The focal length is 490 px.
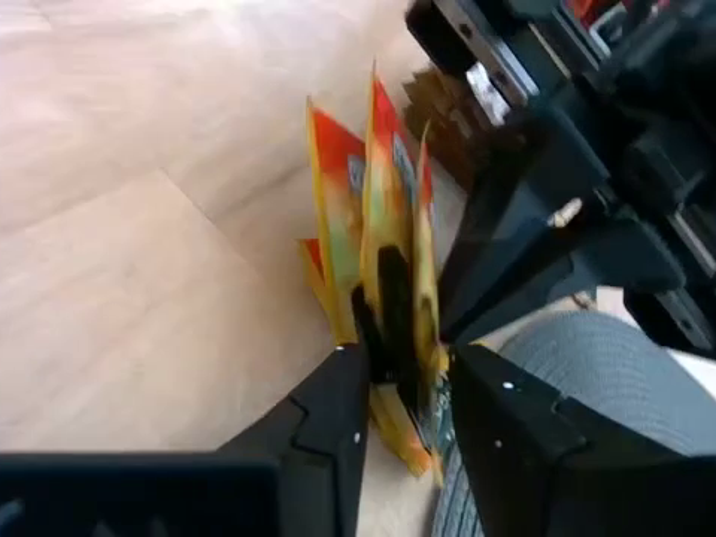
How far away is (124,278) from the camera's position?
106 mm

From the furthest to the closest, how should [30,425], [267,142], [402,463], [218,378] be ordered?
[267,142] > [402,463] > [218,378] > [30,425]

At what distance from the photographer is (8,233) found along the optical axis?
9.5 cm

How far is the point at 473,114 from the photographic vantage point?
0.209m

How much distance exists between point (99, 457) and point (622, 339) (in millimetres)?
264

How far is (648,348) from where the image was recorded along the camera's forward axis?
265 mm

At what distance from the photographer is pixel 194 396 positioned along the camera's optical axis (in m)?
0.104

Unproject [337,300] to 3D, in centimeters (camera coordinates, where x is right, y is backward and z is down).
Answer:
(-0.5, -12.8, 0.8)

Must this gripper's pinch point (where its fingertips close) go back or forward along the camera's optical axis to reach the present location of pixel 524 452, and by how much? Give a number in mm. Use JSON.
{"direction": "back", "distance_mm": 41}

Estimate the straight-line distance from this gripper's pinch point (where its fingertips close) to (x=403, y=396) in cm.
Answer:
2.2

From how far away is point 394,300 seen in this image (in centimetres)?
12.8

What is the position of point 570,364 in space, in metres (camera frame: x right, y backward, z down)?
(0.090, -0.204, 0.041)

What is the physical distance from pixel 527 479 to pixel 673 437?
0.221 m

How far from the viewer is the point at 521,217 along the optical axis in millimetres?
154

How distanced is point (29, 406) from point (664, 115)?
18.0 centimetres

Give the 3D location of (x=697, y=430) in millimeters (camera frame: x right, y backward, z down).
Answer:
(185, -259, 88)

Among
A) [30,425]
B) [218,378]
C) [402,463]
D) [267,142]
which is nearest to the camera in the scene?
[30,425]

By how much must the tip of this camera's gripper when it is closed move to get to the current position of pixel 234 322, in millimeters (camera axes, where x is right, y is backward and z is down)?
(-42, -9, -6)

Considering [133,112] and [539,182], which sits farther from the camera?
[539,182]

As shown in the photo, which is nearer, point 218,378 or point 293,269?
point 218,378

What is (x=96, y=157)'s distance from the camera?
11.4 centimetres

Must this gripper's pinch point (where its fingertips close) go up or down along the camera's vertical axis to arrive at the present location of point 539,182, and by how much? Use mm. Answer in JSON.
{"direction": "up", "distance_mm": 47}

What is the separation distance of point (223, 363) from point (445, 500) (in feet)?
0.236

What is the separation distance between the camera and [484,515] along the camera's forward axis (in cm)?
8.5

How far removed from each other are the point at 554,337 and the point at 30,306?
0.185m

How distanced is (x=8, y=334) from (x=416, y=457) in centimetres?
9.7

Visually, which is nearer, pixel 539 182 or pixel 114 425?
pixel 114 425
